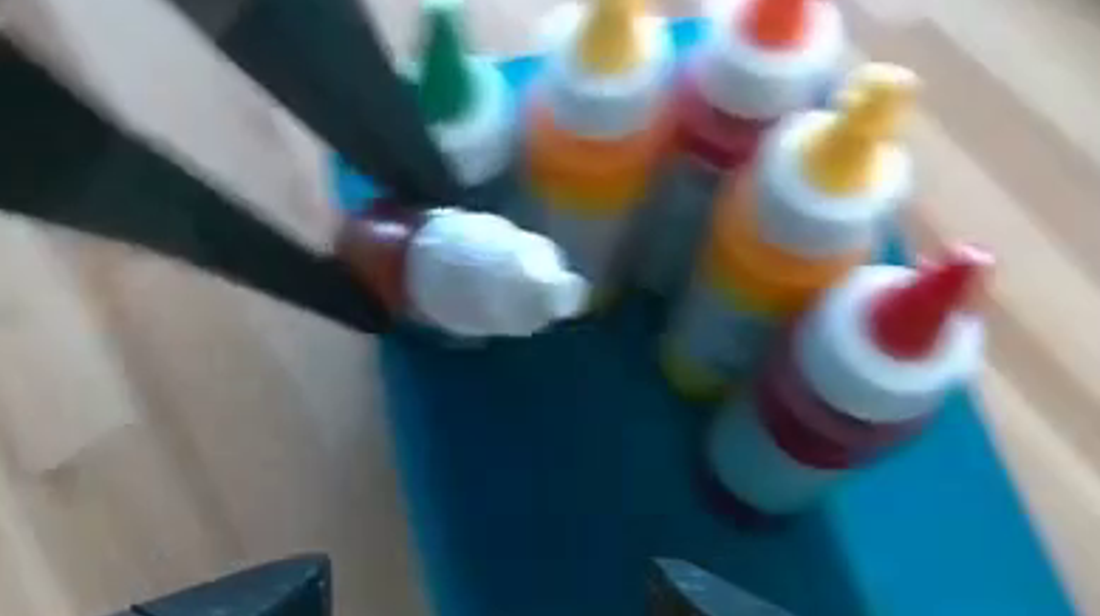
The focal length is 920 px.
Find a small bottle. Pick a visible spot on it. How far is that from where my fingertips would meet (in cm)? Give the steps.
Where the fingertips would meet: pixel (503, 594), depth ≈ 10.9 cm
Small bottle: pixel (883, 351), depth ≈ 17.5 cm
Ahead = object depth - fingertip depth = 17.5 - 10.9 = 6.6 cm
Right of the fingertips ≈ 7.9 cm
Down from the fingertips ≈ -3.5 cm
Straight-line distance = √(ahead² + right² + down²) = √(6.6² + 7.9² + (-3.5)²) = 10.9 cm
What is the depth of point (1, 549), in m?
0.273
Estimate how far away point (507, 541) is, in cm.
26.5
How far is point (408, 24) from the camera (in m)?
0.327
